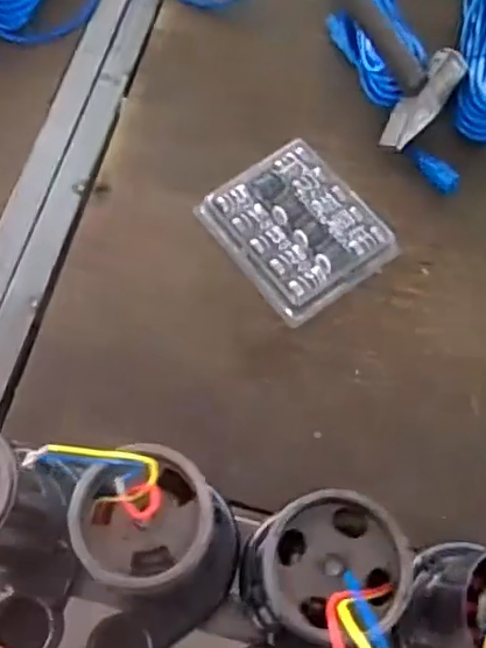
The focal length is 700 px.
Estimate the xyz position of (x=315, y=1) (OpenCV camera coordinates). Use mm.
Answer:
(87, -388, 838)

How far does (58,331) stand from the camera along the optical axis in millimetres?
697

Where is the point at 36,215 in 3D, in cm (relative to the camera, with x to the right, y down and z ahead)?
(-22.3, -11.8, 74.5)

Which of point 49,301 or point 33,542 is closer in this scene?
point 33,542

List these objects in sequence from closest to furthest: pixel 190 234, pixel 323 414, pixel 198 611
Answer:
pixel 198 611
pixel 323 414
pixel 190 234

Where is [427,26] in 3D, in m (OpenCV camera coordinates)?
(0.243, -0.395, 0.928)

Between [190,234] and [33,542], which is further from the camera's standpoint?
[190,234]

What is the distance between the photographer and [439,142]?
824 millimetres

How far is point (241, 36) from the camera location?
0.846 meters

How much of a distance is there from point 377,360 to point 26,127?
514 mm

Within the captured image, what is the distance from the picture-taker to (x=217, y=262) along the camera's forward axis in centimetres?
72.5

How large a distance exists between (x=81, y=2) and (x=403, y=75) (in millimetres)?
413

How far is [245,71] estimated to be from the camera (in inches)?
32.19

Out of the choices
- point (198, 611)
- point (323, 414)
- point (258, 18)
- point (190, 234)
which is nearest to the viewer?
point (198, 611)

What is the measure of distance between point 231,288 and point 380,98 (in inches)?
11.19

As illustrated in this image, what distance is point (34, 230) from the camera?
73.8cm

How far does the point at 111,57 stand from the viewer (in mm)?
839

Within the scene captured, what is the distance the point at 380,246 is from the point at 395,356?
113mm

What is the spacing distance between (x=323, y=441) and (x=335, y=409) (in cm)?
3.3

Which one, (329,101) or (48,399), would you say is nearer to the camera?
(48,399)

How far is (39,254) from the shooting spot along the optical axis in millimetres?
727

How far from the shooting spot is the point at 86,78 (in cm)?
82.4

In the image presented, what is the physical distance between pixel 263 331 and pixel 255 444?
0.114 meters
